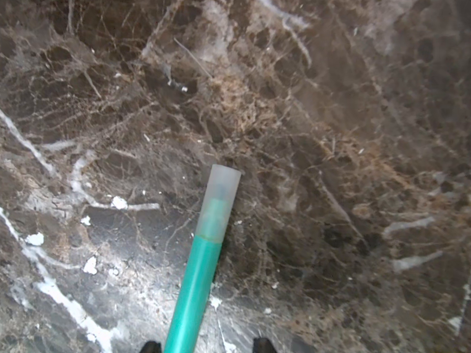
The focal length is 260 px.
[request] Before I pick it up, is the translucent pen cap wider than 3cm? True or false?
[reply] false
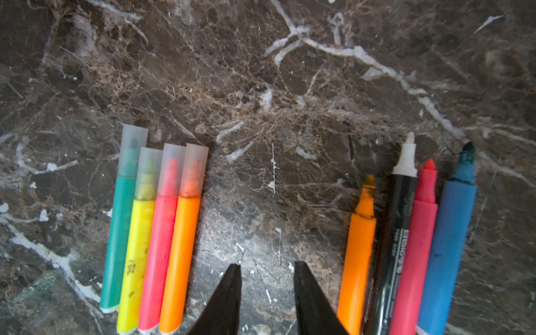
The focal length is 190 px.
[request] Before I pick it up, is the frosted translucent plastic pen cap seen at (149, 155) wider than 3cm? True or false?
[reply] false
